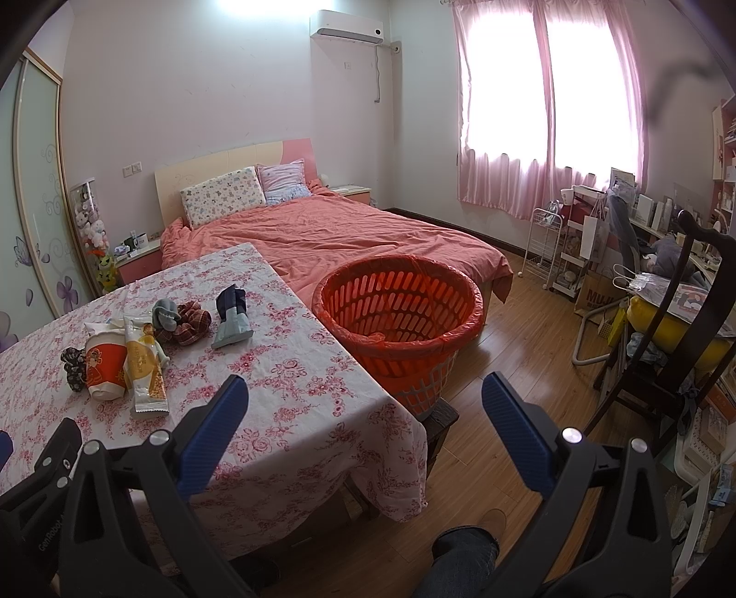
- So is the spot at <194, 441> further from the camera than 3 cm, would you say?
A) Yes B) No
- A)
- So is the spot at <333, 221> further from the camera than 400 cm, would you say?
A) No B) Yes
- A)
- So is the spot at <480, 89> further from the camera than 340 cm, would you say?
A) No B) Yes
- A)
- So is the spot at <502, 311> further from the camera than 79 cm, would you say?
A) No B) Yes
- B)
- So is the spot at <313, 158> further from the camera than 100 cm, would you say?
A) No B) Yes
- B)
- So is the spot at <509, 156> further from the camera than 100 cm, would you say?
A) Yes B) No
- A)
